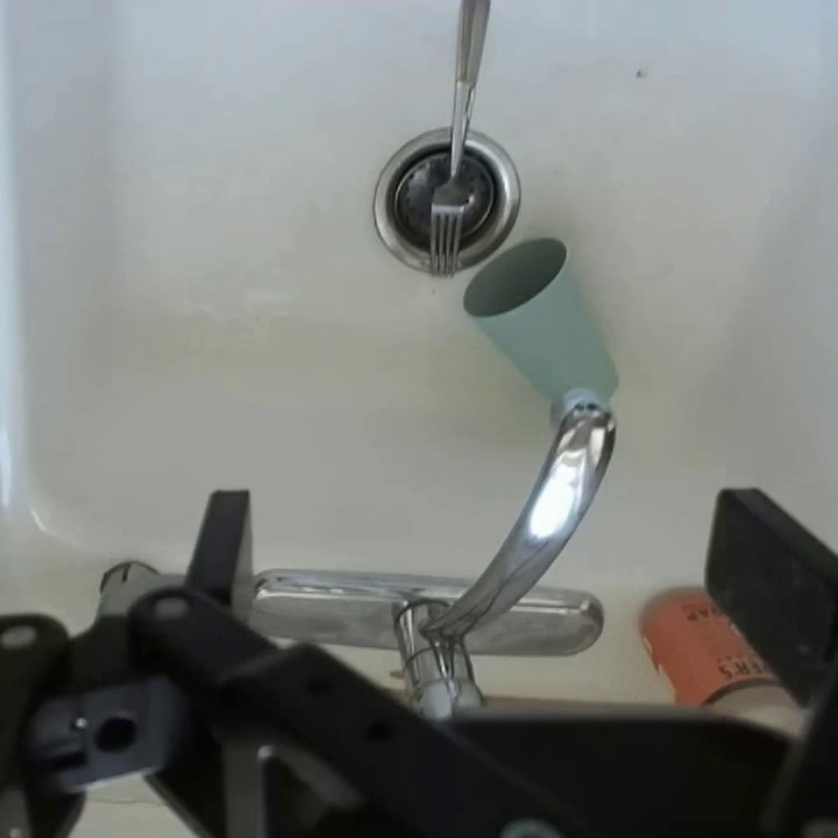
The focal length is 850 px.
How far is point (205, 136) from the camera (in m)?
0.622
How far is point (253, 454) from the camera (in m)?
0.759
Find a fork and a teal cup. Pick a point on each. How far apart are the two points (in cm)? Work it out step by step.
Fork: at (448, 201), depth ≈ 65.9 cm
Teal cup: at (520, 300), depth ≈ 65.0 cm
Gap across the image ≈ 9.4 cm
Depth gap = 65.9 − 65.0 = 0.9 cm
Total distance = √(gap across the image² + depth gap²) = √(9.4² + 0.9²) = 9.4 cm
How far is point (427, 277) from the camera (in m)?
0.685
